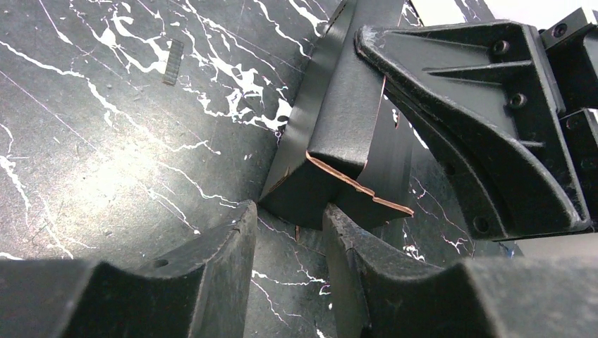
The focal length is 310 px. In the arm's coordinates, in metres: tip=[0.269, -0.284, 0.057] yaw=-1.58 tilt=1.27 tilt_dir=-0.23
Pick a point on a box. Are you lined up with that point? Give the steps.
Box: at (341, 165)
Going straight down, the gripper lands at: (249, 220)
Gap right in the picture: about 0.001 m
Gap up in the picture: about 0.011 m
Picture right, in the arm's axes = (cos(yaw), sin(yaw)) = (cos(-1.58), sin(-1.58)) = (-0.009, -1.000)
Picture up, in the arm's axes = (-sin(yaw), cos(yaw)) = (1.000, -0.009)
Move = gap right * picture right + gap up * picture up = 0.001 * (-0.009, -1.000) + 0.011 * (1.000, -0.009) = (0.011, -0.001) m
Target = tip + move = (0.269, -0.284) + (0.011, -0.001) = (0.280, -0.285) m
Distance to move = sqrt(0.011^2 + (-0.001)^2) = 0.011 m
Lined up (within 0.02 m)? 0.011 < 0.02, so yes
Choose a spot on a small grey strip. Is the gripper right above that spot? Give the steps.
Small grey strip: at (175, 55)
Going straight down, the gripper lands at: (249, 220)
Gap right in the picture: about -0.055 m
Gap up in the picture: about 0.091 m
Picture right, in the arm's axes = (cos(yaw), sin(yaw)) = (cos(-1.58), sin(-1.58)) = (-0.009, -1.000)
Picture up, in the arm's axes = (-sin(yaw), cos(yaw)) = (1.000, -0.009)
Move = gap right * picture right + gap up * picture up = -0.055 * (-0.009, -1.000) + 0.091 * (1.000, -0.009) = (0.091, 0.054) m
Target = tip + move = (0.269, -0.284) + (0.091, 0.054) = (0.360, -0.230) m
Distance to move = sqrt(0.091^2 + 0.054^2) = 0.106 m
Lined up (within 0.02 m)? 0.106 >= 0.02, so no
